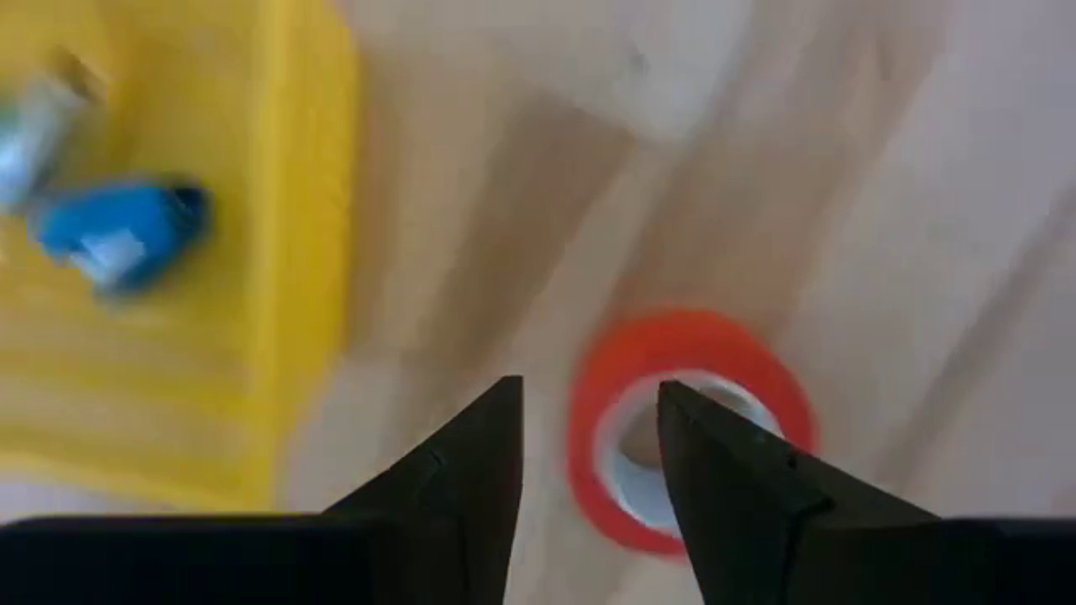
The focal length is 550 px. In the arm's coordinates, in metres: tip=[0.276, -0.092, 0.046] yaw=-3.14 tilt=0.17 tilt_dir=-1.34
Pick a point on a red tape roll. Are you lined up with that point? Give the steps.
Red tape roll: at (685, 345)
Going straight down, the gripper lands at: (585, 347)
Offset right in the image ~ 0.024 m
Offset up in the image ~ 0.004 m
Image right, in the arm's axes = (cos(yaw), sin(yaw)) = (cos(-3.14), sin(-3.14)) = (-1.000, -0.002)
Image up, in the arm's axes = (-sin(yaw), cos(yaw)) = (0.002, -1.000)
Move = offset right * image right + offset up * image up = 0.024 * (-1.000, -0.002) + 0.004 * (0.002, -1.000) = (-0.024, -0.004) m
Goal = tip + move = (0.276, -0.092) + (-0.024, -0.004) = (0.252, -0.096) m
Length of the move = sqrt((-0.024)**2 + (-0.004)**2) = 0.024 m
Lined up (within 0.02 m)? 0.024 >= 0.02, so no
